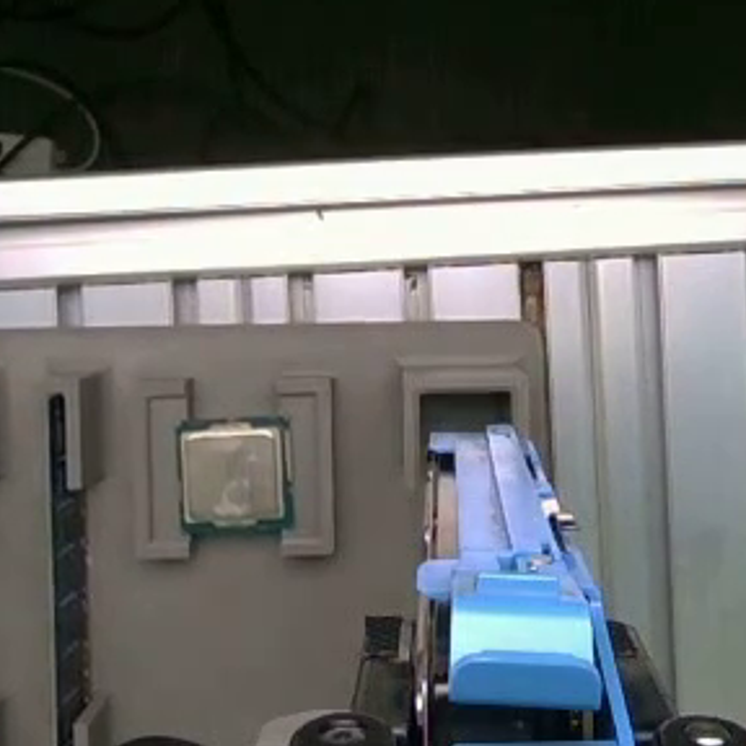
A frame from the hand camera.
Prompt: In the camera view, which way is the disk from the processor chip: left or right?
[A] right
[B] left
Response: [A]

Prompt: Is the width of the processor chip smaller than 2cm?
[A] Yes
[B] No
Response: [B]

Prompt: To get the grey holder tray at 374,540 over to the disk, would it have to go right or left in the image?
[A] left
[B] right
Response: [B]

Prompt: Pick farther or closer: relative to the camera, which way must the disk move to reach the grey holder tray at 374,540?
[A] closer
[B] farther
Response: [B]

